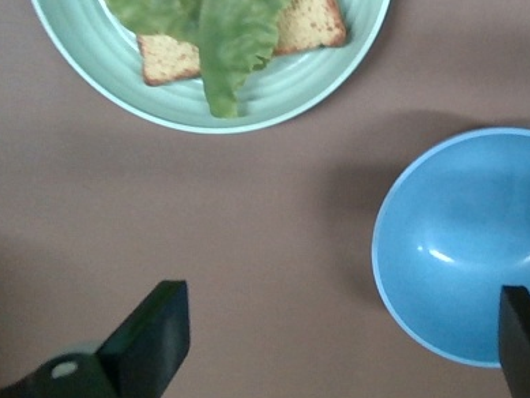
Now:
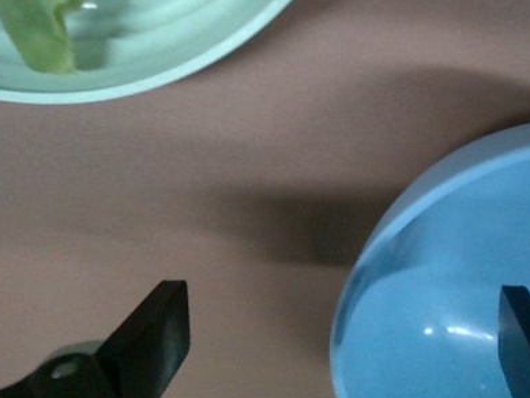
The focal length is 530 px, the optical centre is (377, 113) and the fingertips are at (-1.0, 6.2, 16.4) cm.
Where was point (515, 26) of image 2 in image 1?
[457, 86]
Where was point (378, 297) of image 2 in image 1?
[394, 223]
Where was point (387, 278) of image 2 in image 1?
[399, 212]
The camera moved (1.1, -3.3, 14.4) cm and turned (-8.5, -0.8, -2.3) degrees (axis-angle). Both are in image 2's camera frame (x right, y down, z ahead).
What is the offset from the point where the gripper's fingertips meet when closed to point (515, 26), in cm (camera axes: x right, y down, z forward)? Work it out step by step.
Same point in image 1: (457, 86)
Lens distortion: small
Without the rotation = (457, 86) rotated by (8.5, 0.8, 2.3) degrees = (469, 9)
Shift in x = 469 − 515 = -46 px
Pixels from centre = 469 − 377 = 92 px
Depth = (focal length × move right − pixels from centre × move ahead) ÷ shift = (530 × 1.1 − 92 × 14.4) ÷ (-46) = (583 − 1324.8) ÷ (-46) = -741.8 ÷ (-46) = 16.1 cm
Right of the camera = (x − centre x) × depth ÷ focal length = (515 − 377) × 16.1 ÷ 530 = 4.2 cm
Down from the camera = (y − centre y) × depth ÷ focal length = (26 − 113) × 16.1 ÷ 530 = -2.6 cm
From the fingertips = (right, down, depth) − fingertips = (4.2, -2.6, 16.1) − (-1.0, 6.2, 16.4) = (5.2, -8.8, -0.3) cm
Would closing now pinch that exact spot? no
